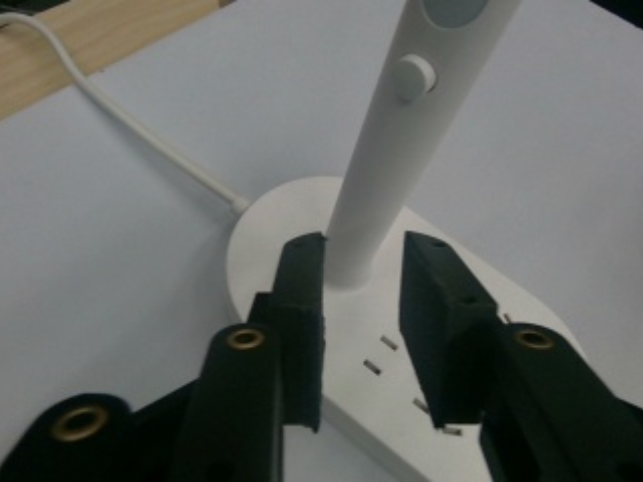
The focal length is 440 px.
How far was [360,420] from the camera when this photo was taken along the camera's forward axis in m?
0.17

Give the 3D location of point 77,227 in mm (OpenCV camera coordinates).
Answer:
(-121, -6, 216)

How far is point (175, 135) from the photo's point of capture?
0.25 metres

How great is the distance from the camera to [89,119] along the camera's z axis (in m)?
0.25

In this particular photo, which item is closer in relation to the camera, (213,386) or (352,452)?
(213,386)

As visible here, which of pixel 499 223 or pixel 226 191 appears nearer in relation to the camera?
pixel 226 191

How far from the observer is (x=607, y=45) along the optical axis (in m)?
0.37

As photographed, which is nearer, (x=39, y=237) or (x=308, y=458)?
(x=308, y=458)

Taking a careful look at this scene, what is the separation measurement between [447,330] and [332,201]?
138 millimetres

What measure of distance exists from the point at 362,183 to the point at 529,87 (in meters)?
0.26

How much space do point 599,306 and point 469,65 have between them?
0.685 ft

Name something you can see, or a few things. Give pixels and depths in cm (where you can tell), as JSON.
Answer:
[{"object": "white cord", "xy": [127, 125]}, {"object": "round button", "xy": [414, 77], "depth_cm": 9.5}]

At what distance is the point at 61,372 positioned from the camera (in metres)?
0.18

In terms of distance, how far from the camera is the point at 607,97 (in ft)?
1.11

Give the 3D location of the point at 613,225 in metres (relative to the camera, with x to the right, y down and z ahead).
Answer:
(0.186, -0.010, 0.274)

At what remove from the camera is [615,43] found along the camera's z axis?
0.38m

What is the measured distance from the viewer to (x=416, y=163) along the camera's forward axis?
0.12m

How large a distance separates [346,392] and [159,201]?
0.14 metres
